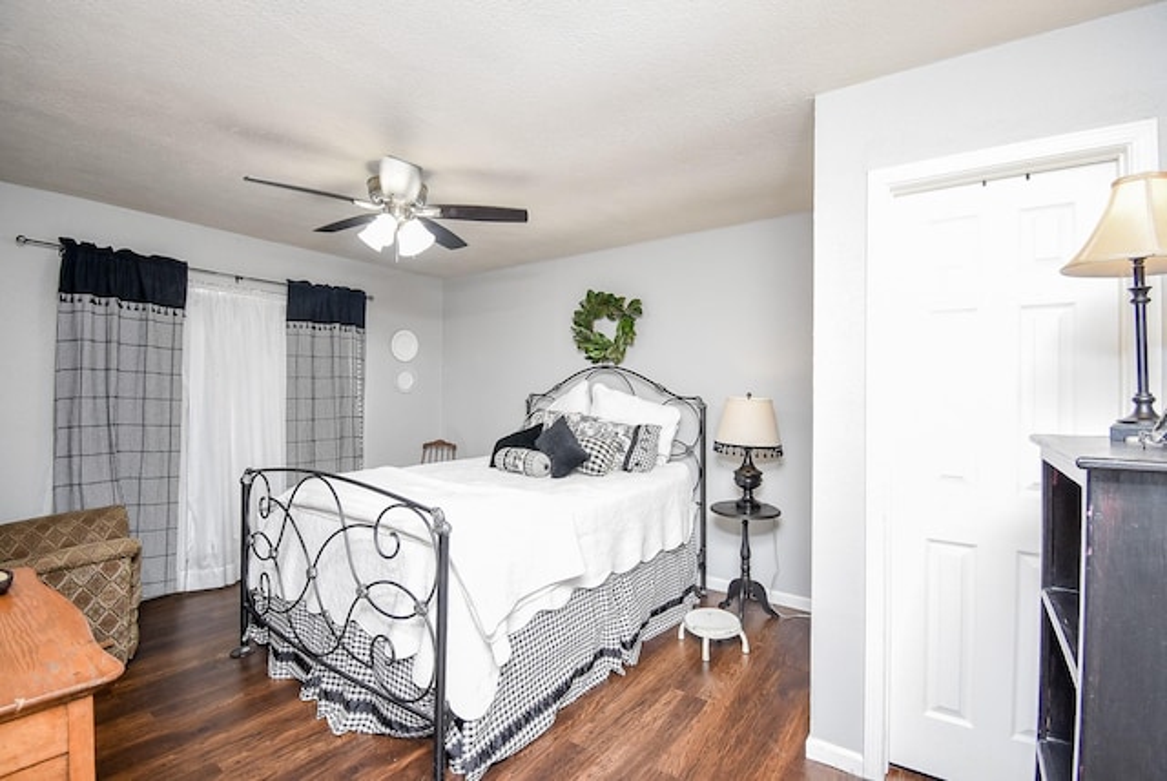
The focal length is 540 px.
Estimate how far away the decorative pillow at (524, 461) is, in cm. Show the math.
Endpoints: (492, 458), (550, 468)
True span ~ 38.1 cm
Span in pixels = sqrt((550 - 492)**2 + (468 - 458)**2) = 59 px
Distance from the camera = focal length * true span / span in pixels = 540 * 38.1 / 59 = 348.7 cm
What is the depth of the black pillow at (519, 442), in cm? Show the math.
Endpoints: (489, 465), (542, 425)
True span ~ 46.3 cm
Span in pixels = sqrt((542 - 489)**2 + (465 - 425)**2) = 66 px
Distance from the camera = focal length * true span / span in pixels = 540 * 46.3 / 66 = 378.8 cm
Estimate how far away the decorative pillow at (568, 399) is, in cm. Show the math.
Endpoints: (547, 407), (590, 407)
True span ~ 33.3 cm
Span in pixels = 590 - 547 = 43 px
Distance from the camera = focal length * true span / span in pixels = 540 * 33.3 / 43 = 418.2 cm
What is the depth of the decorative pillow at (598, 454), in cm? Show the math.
Endpoints: (578, 468), (618, 468)
True span ~ 25.2 cm
Span in pixels = 618 - 578 = 40 px
Distance from the camera = focal length * true span / span in pixels = 540 * 25.2 / 40 = 340.2 cm
